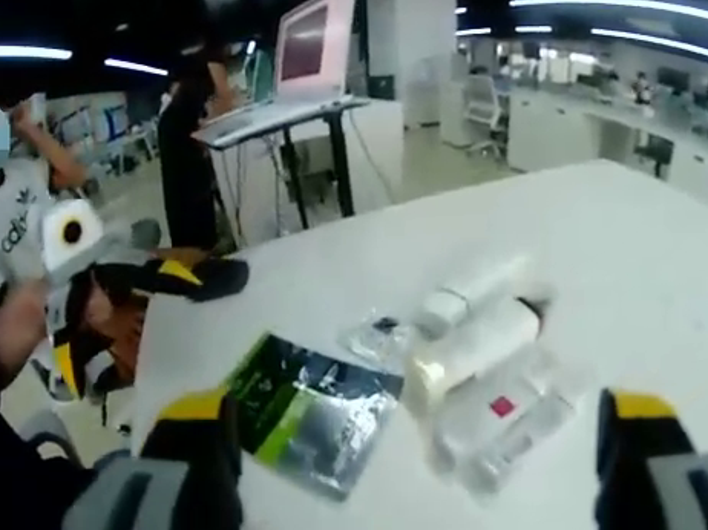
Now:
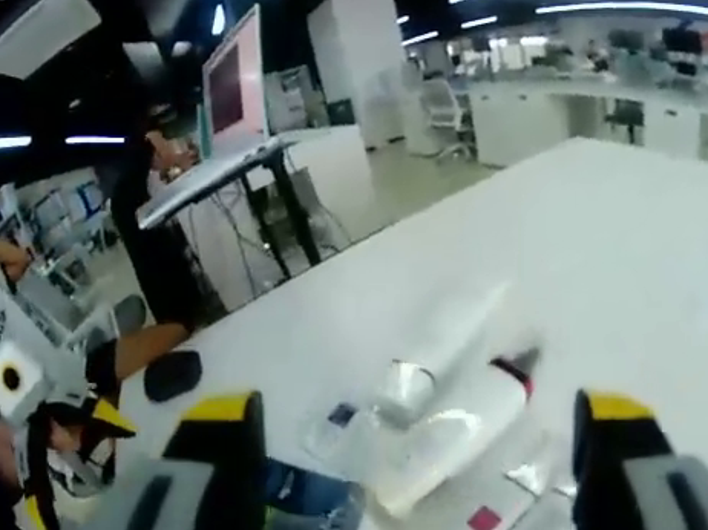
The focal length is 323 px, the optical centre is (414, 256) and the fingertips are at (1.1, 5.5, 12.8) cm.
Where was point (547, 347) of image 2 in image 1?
[557, 304]
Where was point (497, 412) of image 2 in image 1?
[518, 333]
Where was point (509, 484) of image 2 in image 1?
[523, 385]
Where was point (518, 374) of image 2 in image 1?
[535, 310]
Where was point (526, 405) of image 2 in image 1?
[537, 338]
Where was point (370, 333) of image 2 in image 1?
[410, 271]
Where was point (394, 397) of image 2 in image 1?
[437, 312]
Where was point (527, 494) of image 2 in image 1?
[536, 394]
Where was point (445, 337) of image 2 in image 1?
[477, 281]
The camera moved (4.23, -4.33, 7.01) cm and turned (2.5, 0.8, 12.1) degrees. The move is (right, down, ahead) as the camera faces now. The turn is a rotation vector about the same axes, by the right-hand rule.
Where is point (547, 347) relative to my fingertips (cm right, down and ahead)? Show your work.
In image 1: (557, 304)
Lens distortion: too large to triangulate
Depth: about 25.5 cm
Right of the camera: about 11.4 cm
Down from the camera: about 7.9 cm
From the fingertips = (right, down, depth) - fingertips = (11.4, 7.9, 25.5) - (1.1, 5.5, 12.8) = (10.3, 2.4, 12.7) cm
Between the fingers? no
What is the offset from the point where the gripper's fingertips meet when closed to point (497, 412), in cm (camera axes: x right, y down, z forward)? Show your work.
In image 1: (518, 333)
Lens distortion: too large to triangulate
Depth: about 18.3 cm
Right of the camera: about 5.2 cm
Down from the camera: about 10.0 cm
From the fingertips = (right, down, depth) - fingertips = (5.2, 10.0, 18.3) - (1.1, 5.5, 12.8) = (4.1, 4.5, 5.5) cm
Between the fingers? no
